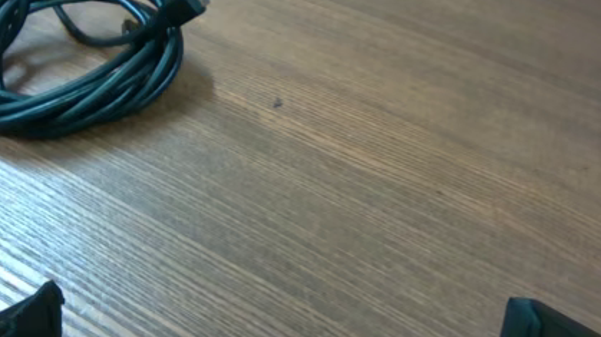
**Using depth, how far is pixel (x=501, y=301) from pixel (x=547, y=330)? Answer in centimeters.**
Approximately 14.2 cm

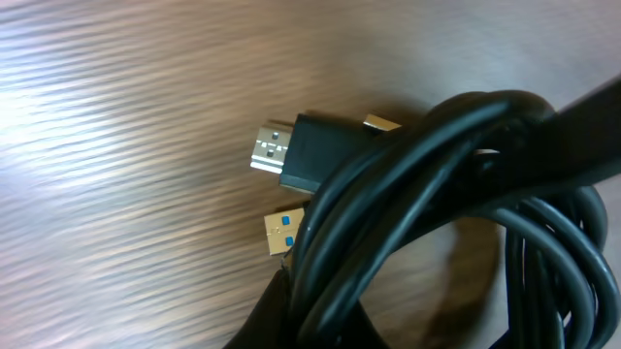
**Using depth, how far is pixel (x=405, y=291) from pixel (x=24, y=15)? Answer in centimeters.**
Approximately 13.9 cm

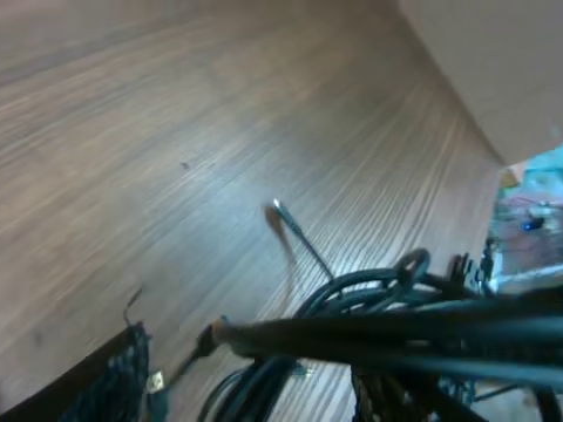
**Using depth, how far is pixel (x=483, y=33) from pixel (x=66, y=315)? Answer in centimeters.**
Approximately 85.7 cm

